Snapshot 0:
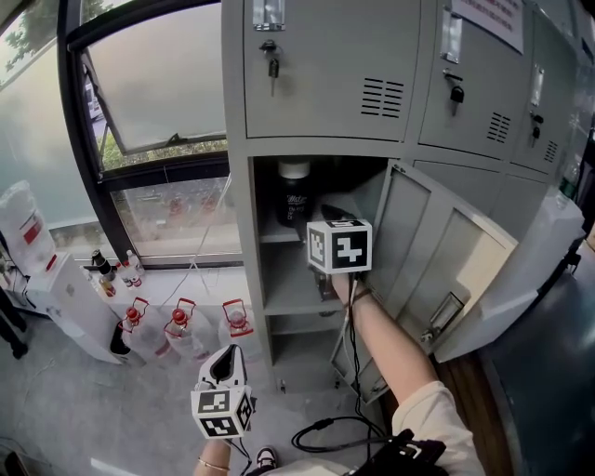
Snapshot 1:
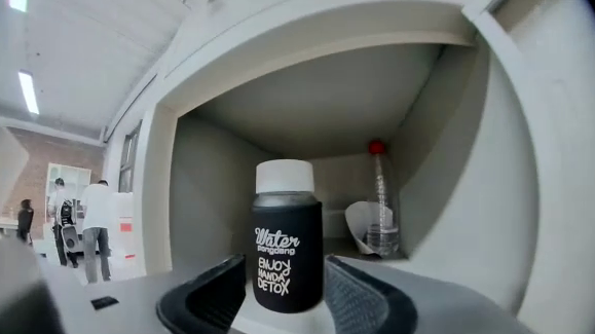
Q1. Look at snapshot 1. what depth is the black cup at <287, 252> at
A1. That's 5.3 inches.

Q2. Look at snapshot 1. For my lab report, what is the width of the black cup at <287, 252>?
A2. Best guess: 2.7 inches.

